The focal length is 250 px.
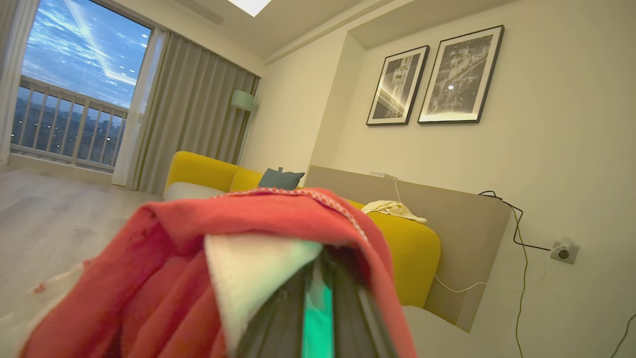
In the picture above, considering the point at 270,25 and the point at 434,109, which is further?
the point at 270,25

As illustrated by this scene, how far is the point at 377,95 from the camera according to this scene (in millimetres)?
2178

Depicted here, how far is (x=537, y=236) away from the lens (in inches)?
44.17

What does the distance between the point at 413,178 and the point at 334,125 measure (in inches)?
38.57

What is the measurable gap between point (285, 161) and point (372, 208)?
1.56 m

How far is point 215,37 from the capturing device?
328.3cm

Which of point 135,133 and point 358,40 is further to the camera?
point 135,133

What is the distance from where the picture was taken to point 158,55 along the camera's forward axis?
3.04 m

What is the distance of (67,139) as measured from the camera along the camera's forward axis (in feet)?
9.11

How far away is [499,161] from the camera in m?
1.34

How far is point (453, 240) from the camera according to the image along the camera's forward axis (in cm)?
110.9

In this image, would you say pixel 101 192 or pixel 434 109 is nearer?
pixel 434 109

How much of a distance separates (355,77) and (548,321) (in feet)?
7.33

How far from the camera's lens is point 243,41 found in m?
3.43

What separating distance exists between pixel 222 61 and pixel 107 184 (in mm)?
2163

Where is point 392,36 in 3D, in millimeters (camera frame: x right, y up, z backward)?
(666, 1272, -2185)

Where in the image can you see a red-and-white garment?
[248, 224]

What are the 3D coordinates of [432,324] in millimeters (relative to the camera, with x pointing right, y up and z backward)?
(374, -473, -797)
